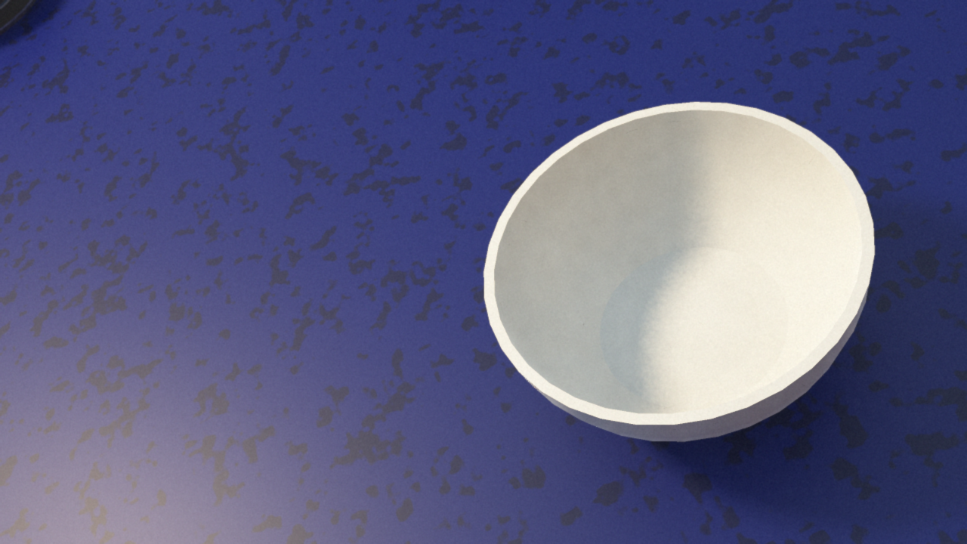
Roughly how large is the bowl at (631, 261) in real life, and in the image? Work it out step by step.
Physical span ≈ 10.4 cm
Edge pixels: (492, 237), (864, 303)
Apparent span = √((864 − 492)² + (303 − 237)²) = 378 px
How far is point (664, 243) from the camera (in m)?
0.340
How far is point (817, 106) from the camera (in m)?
0.360
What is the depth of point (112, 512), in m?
0.357
